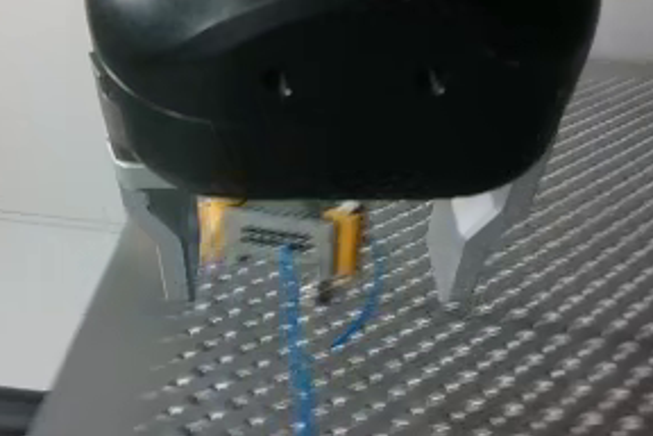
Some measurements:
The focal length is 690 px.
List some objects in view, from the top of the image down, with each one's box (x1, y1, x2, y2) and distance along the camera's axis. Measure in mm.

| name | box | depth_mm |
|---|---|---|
| yellow and gray connector | [197, 198, 363, 297] | 296 |
| blue cable | [331, 243, 383, 350] | 412 |

